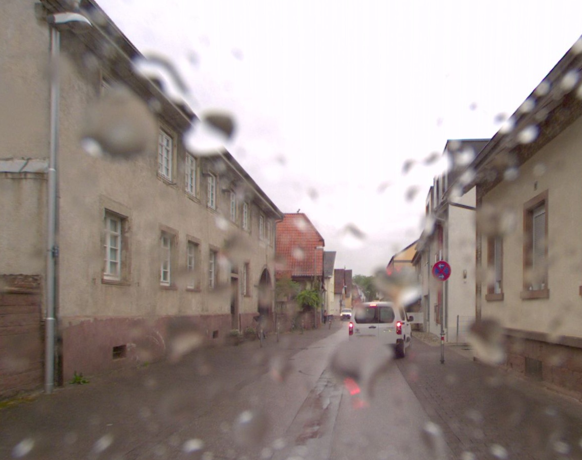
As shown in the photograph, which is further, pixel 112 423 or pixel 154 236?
pixel 154 236

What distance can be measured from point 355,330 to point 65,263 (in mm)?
8662

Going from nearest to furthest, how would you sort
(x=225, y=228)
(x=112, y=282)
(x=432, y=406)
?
(x=432, y=406)
(x=112, y=282)
(x=225, y=228)

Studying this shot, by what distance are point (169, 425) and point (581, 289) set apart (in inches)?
258

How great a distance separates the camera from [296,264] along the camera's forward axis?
40769 millimetres

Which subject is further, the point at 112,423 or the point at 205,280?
the point at 205,280

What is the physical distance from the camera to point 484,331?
13.1m

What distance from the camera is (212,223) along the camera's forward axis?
18559mm

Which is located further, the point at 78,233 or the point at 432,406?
the point at 78,233

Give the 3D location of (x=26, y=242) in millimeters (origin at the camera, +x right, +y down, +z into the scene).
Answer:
(-4539, 273, 9092)

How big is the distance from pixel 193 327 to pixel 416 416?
1030cm

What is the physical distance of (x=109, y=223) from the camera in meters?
11.6

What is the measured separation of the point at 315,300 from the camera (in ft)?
125

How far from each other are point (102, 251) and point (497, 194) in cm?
951

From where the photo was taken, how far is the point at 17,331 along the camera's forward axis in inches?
323

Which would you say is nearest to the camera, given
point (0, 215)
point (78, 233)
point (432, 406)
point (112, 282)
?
point (432, 406)

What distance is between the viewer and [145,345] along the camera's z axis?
12.4 meters

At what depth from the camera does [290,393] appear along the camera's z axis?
8.65m

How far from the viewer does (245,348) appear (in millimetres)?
17687

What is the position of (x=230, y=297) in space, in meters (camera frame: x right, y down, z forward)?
(-2.40, 2.75, 20.16)

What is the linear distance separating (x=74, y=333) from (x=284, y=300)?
101ft

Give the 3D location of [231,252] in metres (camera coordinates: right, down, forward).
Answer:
(-2.38, 0.99, 20.69)

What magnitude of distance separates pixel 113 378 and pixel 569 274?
29.5 ft
